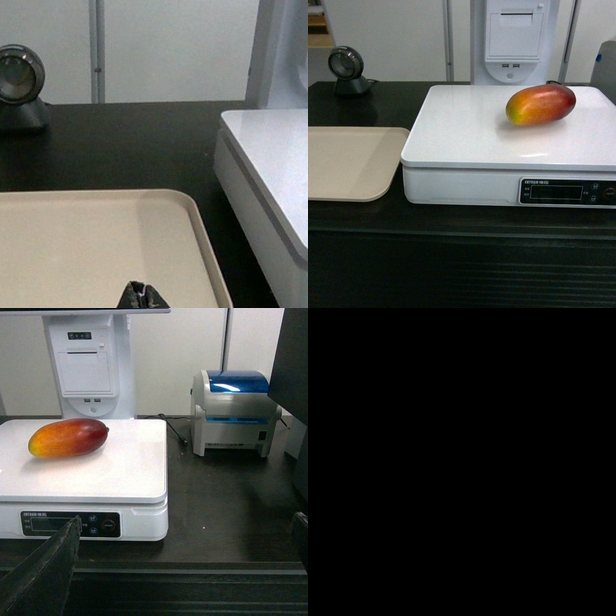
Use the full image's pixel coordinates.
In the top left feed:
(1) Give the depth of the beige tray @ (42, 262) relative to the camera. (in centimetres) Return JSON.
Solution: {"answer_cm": 43.2}
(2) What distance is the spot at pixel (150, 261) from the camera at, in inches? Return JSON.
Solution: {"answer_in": 17.3}
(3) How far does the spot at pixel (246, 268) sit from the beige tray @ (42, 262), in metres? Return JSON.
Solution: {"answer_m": 0.197}
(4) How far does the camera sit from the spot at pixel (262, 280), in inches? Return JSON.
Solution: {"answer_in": 16.5}
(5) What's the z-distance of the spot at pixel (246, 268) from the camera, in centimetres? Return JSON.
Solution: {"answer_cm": 43.6}
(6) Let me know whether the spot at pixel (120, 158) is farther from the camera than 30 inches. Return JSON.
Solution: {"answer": false}
